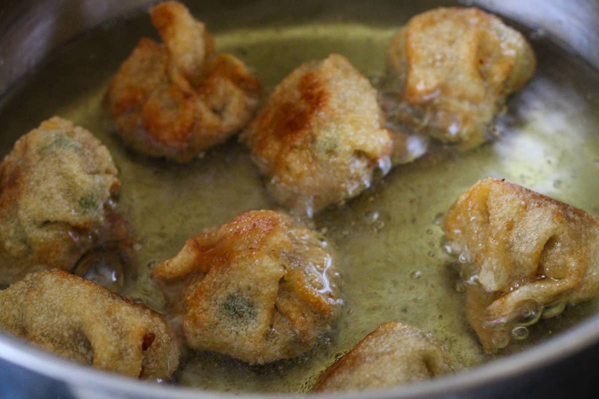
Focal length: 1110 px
### Estimate the true distance between the oil bubble at (102, 269) and the crispy crust at (255, 288).
Around 5 cm

### The crispy crust at (255, 288) less wide than 2.7 cm? Reply YES or NO.
NO

